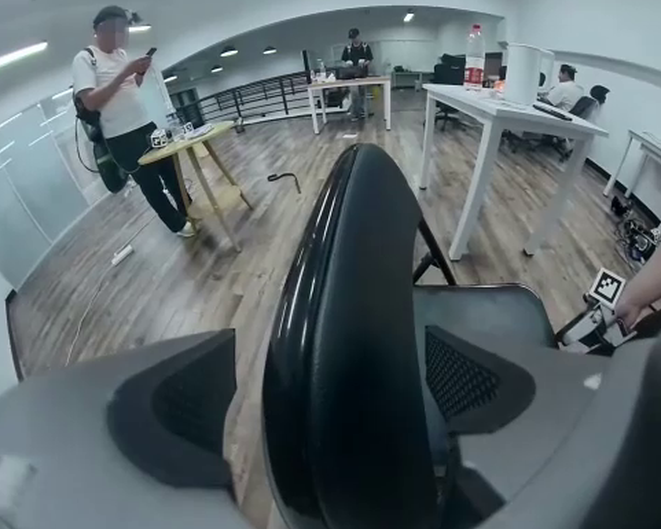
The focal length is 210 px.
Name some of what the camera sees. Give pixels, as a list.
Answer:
- backrest [359, 352]

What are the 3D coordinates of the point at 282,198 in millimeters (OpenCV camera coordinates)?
(-405, -544, 1644)

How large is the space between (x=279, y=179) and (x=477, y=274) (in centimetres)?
181.4

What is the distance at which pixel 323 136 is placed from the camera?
262.1 centimetres

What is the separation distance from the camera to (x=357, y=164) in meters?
0.165

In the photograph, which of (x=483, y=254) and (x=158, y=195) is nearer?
(x=483, y=254)

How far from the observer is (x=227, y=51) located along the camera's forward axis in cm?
325.0

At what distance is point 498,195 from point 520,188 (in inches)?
12.02

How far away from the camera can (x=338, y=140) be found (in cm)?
242.8

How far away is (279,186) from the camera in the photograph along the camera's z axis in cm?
180.0

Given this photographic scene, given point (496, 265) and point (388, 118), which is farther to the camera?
point (388, 118)

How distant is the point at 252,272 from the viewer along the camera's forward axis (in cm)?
116.9

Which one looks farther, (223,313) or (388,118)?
(388,118)

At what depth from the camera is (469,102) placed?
522mm

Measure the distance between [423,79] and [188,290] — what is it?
659.8 centimetres

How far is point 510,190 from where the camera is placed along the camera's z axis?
127.3 cm

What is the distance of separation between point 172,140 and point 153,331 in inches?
42.15

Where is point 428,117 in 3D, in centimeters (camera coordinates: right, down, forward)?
(63.3, -92.4, 104.4)
